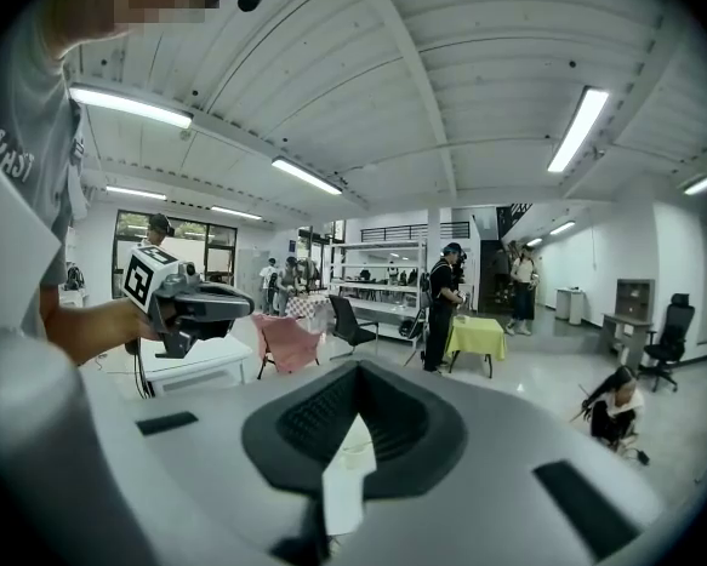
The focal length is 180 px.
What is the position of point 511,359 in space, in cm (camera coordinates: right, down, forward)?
(229.5, 116.9, 209.2)

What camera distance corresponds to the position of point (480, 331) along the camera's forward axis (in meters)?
1.835

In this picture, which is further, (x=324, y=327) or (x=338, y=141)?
(x=324, y=327)

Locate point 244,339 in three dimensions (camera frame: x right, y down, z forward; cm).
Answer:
(-187.3, 99.9, 286.2)

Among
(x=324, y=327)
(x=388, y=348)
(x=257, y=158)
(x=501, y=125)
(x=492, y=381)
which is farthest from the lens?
(x=324, y=327)

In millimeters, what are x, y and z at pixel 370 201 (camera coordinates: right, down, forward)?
(359, -1741, 3684)

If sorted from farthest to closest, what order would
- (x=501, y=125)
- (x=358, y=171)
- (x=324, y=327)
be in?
(x=324, y=327) → (x=358, y=171) → (x=501, y=125)

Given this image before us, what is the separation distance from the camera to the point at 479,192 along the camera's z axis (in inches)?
98.93

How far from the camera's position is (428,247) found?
3.157m

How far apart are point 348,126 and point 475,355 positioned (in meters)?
3.485

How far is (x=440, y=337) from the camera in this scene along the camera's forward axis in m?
2.027

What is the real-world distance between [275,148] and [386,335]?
3272 millimetres

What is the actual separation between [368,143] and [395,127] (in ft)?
1.355

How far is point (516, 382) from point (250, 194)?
530.5 centimetres

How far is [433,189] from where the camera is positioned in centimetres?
284.9

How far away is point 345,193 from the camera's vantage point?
3.116 meters

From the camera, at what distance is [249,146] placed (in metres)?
1.572

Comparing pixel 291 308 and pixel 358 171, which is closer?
pixel 358 171

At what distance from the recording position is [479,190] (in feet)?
8.217

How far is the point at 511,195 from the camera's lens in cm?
221.5

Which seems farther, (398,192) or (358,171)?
(398,192)

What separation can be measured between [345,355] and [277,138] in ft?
9.815

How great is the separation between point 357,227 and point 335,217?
1.254 meters
